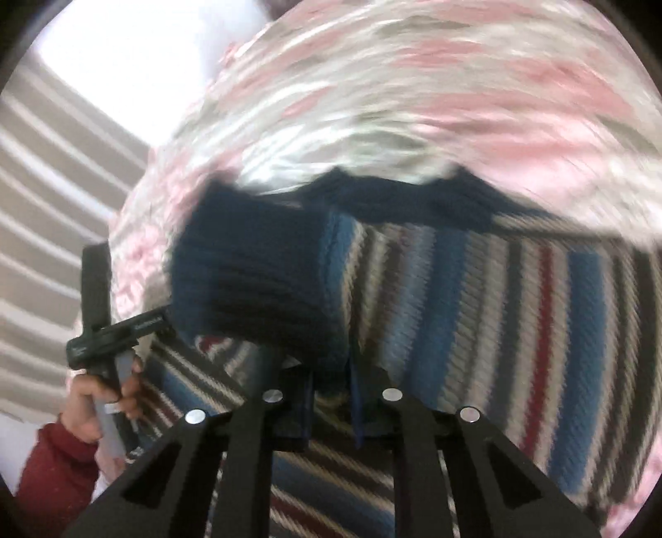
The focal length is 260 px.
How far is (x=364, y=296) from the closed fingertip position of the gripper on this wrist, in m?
0.056

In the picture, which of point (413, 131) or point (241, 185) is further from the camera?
point (241, 185)

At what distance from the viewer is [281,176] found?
270 mm

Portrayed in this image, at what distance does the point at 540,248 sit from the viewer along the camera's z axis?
0.414 ft

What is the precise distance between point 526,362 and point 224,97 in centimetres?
82.3

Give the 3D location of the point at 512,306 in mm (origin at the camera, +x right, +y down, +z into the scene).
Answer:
(113, 15, 128)

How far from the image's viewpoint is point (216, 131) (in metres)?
0.436

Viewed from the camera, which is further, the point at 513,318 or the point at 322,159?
the point at 322,159

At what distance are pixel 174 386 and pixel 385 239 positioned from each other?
254 mm

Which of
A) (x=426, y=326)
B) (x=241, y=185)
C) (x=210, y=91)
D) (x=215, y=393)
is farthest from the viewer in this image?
(x=210, y=91)

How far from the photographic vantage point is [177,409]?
0.669 feet

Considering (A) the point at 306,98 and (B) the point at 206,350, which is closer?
(B) the point at 206,350

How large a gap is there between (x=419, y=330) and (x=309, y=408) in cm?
9.8

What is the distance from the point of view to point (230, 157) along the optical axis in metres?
0.342

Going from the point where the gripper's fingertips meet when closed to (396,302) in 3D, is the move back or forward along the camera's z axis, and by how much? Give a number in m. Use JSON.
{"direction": "forward", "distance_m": 0.036}

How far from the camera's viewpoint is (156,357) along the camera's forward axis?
24.6cm

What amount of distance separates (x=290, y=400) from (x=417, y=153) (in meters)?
0.227

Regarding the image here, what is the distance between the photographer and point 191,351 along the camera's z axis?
0.226m

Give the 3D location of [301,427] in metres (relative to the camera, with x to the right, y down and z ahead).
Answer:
(-0.009, 0.046, 0.071)

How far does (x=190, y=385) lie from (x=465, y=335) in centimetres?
24.5

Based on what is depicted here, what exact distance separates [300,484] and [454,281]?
0.179 m

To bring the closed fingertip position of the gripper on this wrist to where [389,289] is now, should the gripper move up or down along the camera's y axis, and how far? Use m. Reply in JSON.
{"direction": "up", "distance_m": 0.031}

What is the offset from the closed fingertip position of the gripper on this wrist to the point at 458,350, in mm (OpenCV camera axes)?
(77, 5, 8)

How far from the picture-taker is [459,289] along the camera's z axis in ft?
0.491

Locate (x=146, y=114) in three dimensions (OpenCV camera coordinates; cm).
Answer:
(-94.0, -85.2, 82.4)

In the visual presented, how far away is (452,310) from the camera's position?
14.7 cm

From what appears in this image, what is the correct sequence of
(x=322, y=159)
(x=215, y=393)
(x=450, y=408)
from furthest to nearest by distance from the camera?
(x=322, y=159) > (x=215, y=393) > (x=450, y=408)
